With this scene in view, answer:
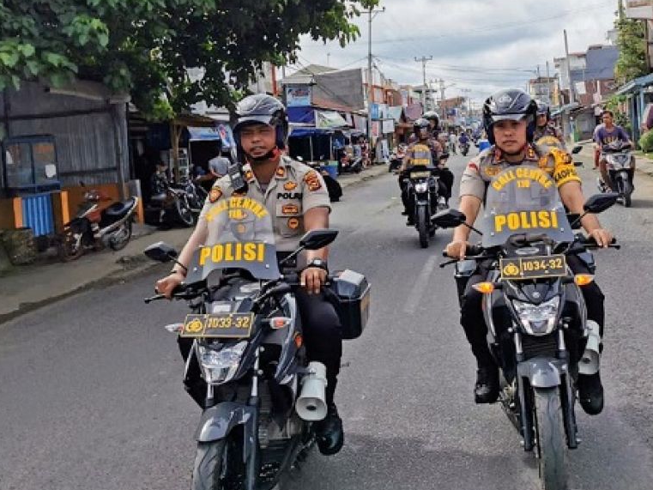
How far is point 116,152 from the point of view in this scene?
18296 mm

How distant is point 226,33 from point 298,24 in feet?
5.66

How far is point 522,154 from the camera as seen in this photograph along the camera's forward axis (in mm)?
4462

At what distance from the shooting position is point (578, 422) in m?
4.67

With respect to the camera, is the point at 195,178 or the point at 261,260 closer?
the point at 261,260

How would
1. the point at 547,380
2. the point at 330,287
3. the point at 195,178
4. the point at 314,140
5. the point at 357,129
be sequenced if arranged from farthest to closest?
the point at 357,129 > the point at 314,140 > the point at 195,178 > the point at 330,287 > the point at 547,380

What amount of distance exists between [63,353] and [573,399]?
16.7 feet

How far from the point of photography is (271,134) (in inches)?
164

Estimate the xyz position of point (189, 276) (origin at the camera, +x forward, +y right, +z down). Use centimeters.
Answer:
(393, -59, 14)

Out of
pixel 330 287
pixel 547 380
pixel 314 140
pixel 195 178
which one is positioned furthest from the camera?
pixel 314 140

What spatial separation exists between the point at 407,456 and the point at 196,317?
1.48 meters

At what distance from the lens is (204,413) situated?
338cm

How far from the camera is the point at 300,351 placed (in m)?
3.96

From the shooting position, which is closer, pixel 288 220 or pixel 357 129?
pixel 288 220

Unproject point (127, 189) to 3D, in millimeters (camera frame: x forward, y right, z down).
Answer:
(18400, -4000, -1122)

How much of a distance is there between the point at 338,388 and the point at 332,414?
1481 mm

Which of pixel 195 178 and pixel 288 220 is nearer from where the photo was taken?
pixel 288 220

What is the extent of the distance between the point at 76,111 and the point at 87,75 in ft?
4.38

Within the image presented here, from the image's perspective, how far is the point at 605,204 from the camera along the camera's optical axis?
397cm

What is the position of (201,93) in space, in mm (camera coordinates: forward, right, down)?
(17358, -2383, -2899)

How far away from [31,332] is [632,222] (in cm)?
850

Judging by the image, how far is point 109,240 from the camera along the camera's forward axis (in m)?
15.2

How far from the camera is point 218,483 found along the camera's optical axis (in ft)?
10.3
